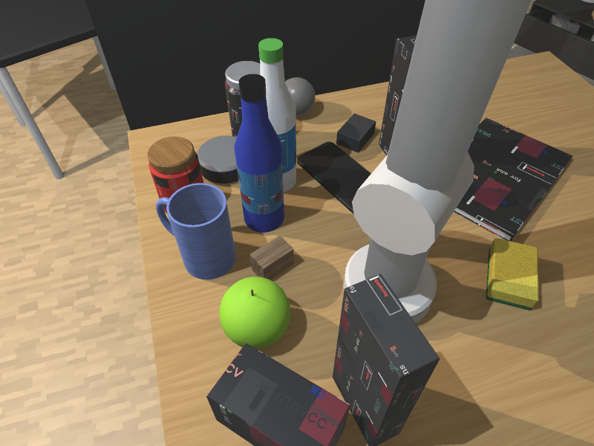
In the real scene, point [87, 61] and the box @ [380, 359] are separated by 2195 millimeters, point to point.
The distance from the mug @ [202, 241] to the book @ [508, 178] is 485 millimeters.
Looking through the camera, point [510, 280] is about 591 millimeters away.
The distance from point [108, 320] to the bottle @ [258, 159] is 914 millimeters.
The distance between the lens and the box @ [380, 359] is 368 millimeters.
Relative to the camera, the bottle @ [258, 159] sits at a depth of 570 millimeters.
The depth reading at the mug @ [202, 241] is 562 millimeters.
